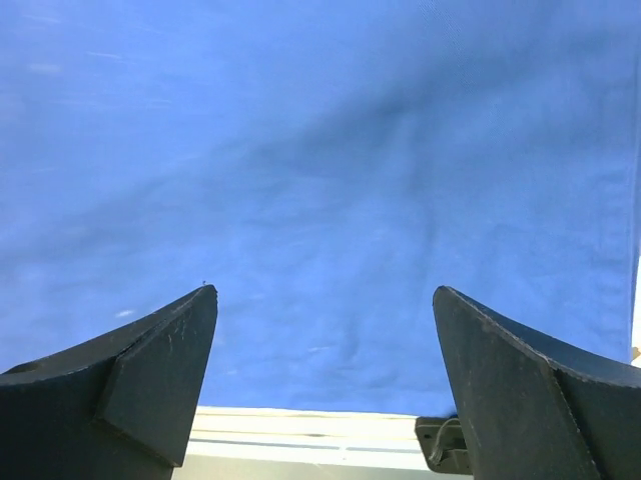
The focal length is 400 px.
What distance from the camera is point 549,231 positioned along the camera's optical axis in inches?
8.41

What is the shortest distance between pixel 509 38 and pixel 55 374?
20.3cm

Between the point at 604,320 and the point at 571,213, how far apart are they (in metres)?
0.08

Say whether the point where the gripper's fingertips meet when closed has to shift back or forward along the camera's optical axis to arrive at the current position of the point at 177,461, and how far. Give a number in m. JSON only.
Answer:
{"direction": "back", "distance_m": 0.039}

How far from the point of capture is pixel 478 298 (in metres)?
0.25

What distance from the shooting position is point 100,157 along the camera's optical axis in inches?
10.61

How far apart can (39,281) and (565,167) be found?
0.43 metres

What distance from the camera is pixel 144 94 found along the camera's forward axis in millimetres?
235

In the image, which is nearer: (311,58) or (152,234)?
(311,58)

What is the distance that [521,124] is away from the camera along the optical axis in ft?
0.63

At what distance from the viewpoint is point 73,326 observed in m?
0.40

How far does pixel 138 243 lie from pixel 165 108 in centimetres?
11.7

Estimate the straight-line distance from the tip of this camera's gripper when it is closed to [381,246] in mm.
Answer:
106

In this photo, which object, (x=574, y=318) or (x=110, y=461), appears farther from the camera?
(x=574, y=318)

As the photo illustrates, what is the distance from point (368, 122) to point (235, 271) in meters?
0.15

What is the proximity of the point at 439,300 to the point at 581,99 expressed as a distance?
0.12 m

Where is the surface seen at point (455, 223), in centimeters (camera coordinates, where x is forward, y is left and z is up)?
(22.6, -7.3, 1.3)

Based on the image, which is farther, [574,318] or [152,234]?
[152,234]

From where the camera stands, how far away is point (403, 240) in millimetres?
242

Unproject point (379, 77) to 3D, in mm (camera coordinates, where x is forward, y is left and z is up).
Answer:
(198, -25, 85)

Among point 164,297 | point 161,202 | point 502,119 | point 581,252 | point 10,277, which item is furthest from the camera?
point 10,277

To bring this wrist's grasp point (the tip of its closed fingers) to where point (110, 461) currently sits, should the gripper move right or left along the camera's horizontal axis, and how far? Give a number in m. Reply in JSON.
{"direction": "left", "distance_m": 0.042}

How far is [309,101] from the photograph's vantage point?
0.21m

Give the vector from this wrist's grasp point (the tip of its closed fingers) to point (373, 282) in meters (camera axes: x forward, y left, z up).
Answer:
(0.116, -0.031, -0.007)

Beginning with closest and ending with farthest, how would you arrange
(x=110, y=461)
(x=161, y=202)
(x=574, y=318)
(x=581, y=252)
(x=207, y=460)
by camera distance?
(x=110, y=461)
(x=581, y=252)
(x=574, y=318)
(x=161, y=202)
(x=207, y=460)

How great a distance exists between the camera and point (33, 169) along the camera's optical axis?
0.29 meters

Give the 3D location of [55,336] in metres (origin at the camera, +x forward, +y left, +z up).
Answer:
(0.415, 0.291, -0.096)
